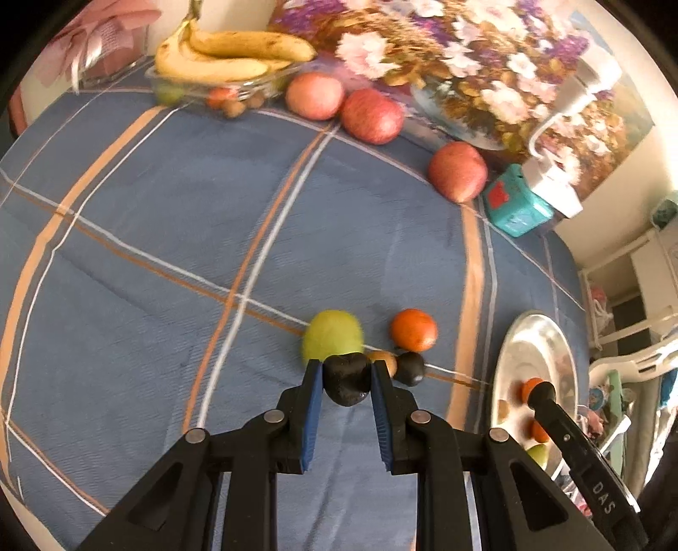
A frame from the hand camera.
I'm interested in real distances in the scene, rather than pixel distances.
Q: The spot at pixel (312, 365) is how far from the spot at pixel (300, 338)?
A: about 0.074 m
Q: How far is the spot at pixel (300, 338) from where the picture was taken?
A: about 0.184 m
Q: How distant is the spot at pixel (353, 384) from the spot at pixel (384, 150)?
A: about 0.295 m
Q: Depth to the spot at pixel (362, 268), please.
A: about 0.220 m
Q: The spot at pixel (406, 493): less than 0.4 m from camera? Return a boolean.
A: true
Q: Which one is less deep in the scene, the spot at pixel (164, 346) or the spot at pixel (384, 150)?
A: the spot at pixel (164, 346)
